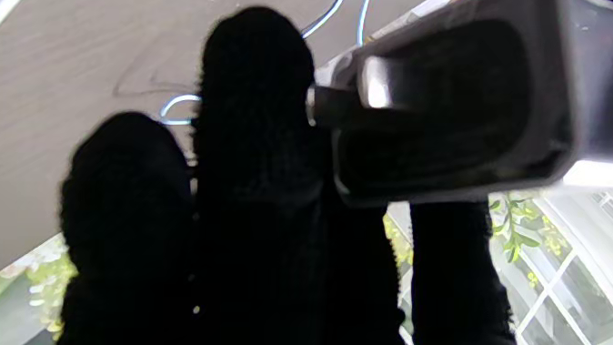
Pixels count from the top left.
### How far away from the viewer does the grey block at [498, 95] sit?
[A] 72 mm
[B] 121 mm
[A] 72 mm

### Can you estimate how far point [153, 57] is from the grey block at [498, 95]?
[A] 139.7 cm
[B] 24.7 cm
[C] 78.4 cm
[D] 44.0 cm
[B] 24.7 cm

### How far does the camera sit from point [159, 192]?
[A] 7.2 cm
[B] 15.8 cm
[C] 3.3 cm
[A] 7.2 cm

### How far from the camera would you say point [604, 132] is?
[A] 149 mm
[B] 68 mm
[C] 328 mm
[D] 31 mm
[B] 68 mm

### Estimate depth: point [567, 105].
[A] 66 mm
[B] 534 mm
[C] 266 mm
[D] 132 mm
[A] 66 mm

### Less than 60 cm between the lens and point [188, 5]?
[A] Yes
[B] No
[A] Yes

